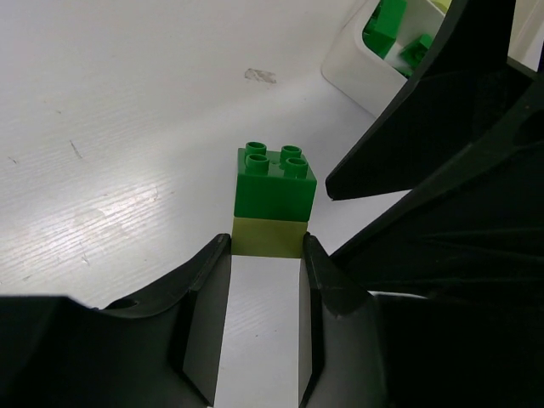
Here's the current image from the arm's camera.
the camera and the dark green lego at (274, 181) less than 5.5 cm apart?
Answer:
no
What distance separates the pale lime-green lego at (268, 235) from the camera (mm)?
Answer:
142
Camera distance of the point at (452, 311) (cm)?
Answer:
3.3
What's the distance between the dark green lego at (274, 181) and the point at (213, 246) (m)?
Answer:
0.034
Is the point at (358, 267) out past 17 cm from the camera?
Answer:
no
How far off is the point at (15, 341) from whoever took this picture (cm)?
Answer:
3.5
